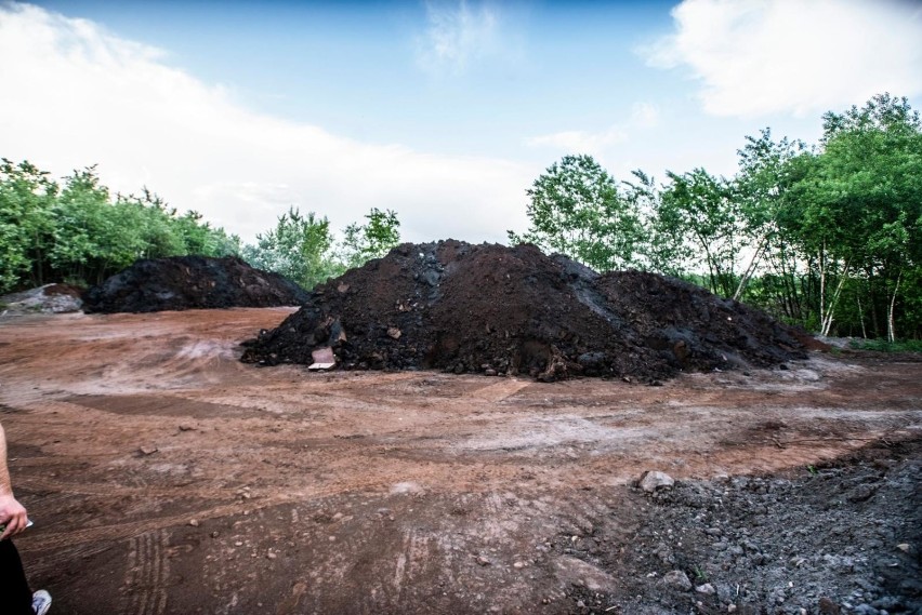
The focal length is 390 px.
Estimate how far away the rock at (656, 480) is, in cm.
355.2
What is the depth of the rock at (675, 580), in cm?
240.0
